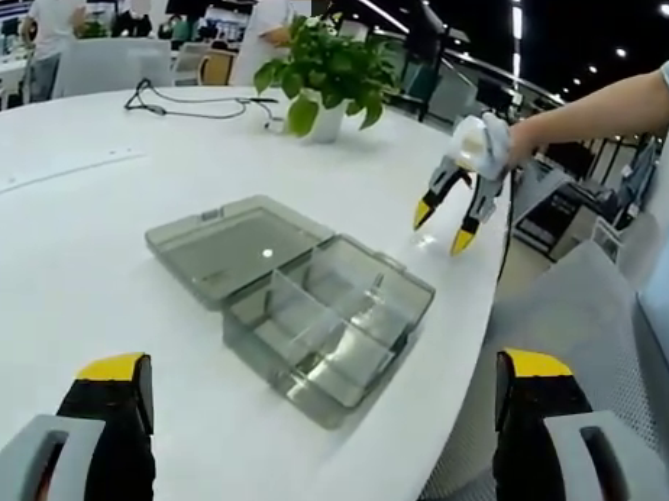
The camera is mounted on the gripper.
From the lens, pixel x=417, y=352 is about 27.3 cm away.
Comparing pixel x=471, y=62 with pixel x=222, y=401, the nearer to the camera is pixel x=222, y=401.
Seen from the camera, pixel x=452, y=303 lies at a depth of 35.1 cm.
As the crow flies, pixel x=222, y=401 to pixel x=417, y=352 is 17.9 cm.
